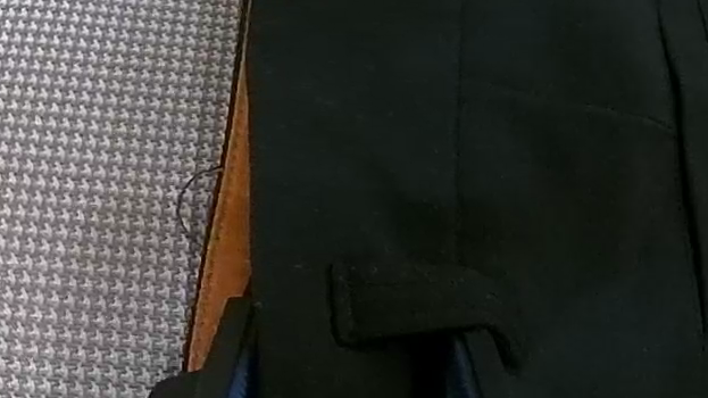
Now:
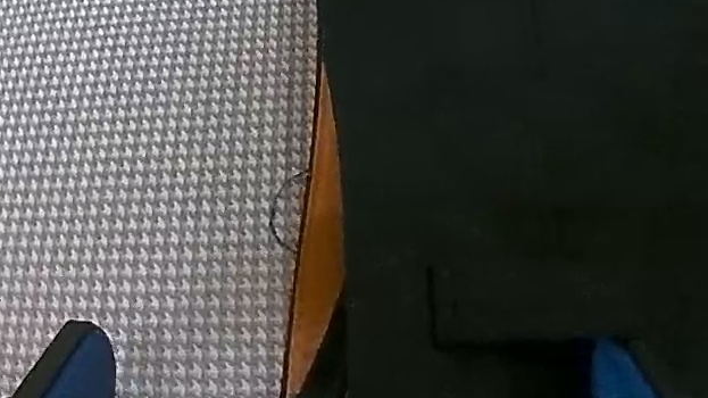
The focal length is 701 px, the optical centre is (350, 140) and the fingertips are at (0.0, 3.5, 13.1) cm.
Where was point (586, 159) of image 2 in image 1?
[487, 192]
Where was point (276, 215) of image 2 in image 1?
[184, 205]
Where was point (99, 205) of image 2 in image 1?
[4, 172]
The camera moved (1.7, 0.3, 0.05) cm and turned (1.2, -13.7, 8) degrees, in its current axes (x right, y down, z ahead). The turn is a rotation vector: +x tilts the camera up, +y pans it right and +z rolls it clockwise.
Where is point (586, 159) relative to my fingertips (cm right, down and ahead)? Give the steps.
Same point in image 1: (487, 192)
Lens distortion: small
Corrected for the turn = (487, 192) rotated by (-1.2, 13.7, -8) degrees = (681, 178)
Parallax in x = 681 - 586 = 95 px
Pixels from centre = 681 - 350 = 331 px
Depth = (focal length × move right - pixels from centre × move ahead) / parallax = (701 × 1.7 - 331 × 0.05) / 95 = (1191.7 - 16.55) / 95 = 1175.15 / 95 = 12.4 cm
Right of the camera ≈ 4.3 cm
Down from the camera ≈ 0.4 cm
From the fingertips = (right, down, depth) - fingertips = (4.3, 0.4, 12.4) - (0.0, 3.5, 13.1) = (4.3, -3.1, -0.7) cm
Between the fingers? no
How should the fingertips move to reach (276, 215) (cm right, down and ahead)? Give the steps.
Same point in image 1: (184, 205)
Lens distortion: small
Corrected for the turn = (184, 205) rotated by (-1.2, 13.7, -8) degrees = (365, 228)
Parallax in x = 365 - 276 = 89 px
Pixels from centre = 365 - 350 = 15 px
Depth = (focal length × move right - pixels from centre × move ahead) / parallax = (701 × 1.7 - 15 × 0.05) / 89 = (1191.7 - 0.75) / 89 = 1190.95 / 89 = 13.4 cm
Right of the camera = (x - centre x) × depth / focal length = (276 - 350) × 13.4 / 701 = -1.4 cm
Down from the camera = (y - centre y) × depth / focal length = (215 - 140) × 13.4 / 701 = 1.4 cm
From the fingertips = (right, down, depth) - fingertips = (-1.4, 1.4, 13.4) - (0.0, 3.5, 13.1) = (-1.4, -2.1, 0.3) cm
Between the fingers? no
